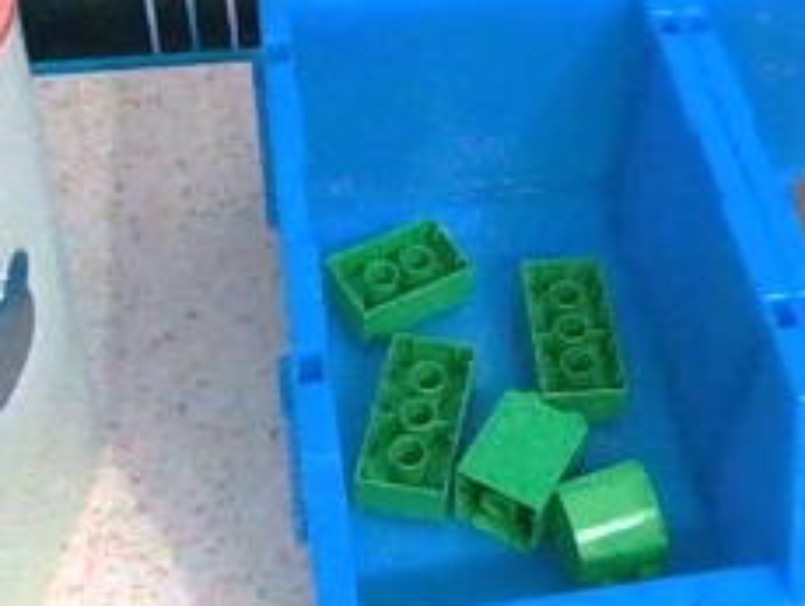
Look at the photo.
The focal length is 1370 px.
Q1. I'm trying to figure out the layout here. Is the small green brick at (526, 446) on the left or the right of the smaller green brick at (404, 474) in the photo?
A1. right

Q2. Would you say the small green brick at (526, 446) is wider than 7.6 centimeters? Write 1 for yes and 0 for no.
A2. 0

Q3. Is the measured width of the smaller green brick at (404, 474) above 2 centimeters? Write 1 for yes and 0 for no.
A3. 1

